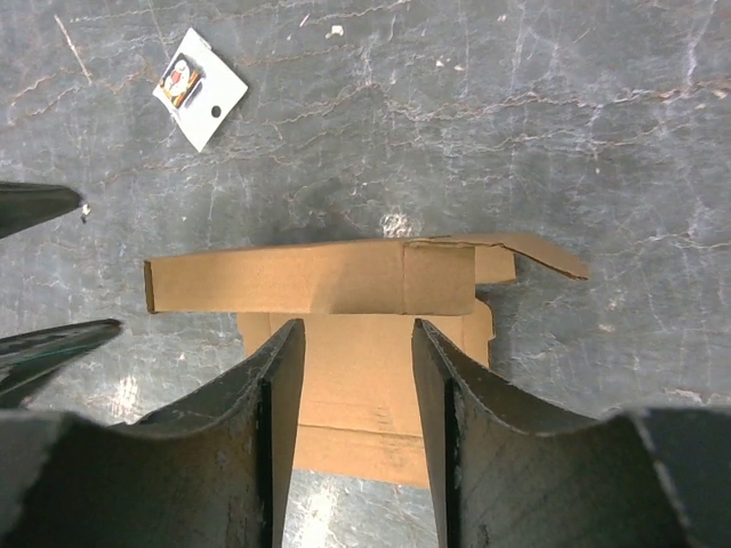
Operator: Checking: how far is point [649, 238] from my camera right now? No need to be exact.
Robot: 191 mm
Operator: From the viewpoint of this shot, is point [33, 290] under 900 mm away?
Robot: yep
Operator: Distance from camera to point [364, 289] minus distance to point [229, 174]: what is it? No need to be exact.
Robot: -131 mm
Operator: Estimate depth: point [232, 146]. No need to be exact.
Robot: 282 mm
